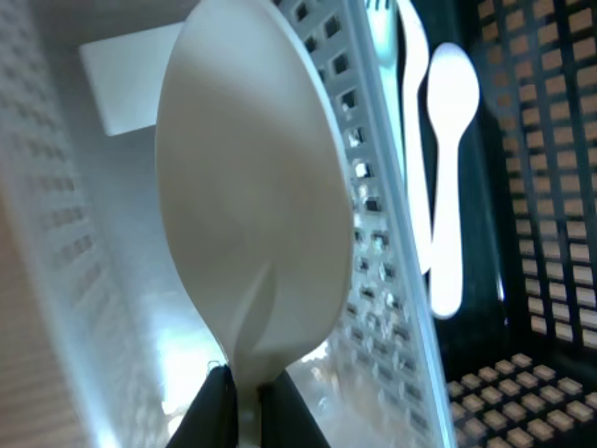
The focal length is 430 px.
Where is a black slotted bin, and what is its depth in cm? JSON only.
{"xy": [551, 338], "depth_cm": 24.8}
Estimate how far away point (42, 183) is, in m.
0.206
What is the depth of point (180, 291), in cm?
22.7
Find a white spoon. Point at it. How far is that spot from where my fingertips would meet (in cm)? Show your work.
Where the fingertips would meet: pixel (240, 391), depth: about 9.5 cm
White spoon: pixel (451, 83), depth: about 24.3 cm
Ahead = object depth - fingertip depth = 24.3 - 9.5 = 14.8 cm
Right of the fingertips: about 11.8 cm
Down from the fingertips: about -12.2 cm
Straight-line distance = sqrt(ahead^2 + right^2 + down^2) = sqrt(14.8^2 + 11.8^2 + (-12.2)^2) = 22.5 cm
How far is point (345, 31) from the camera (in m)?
0.148
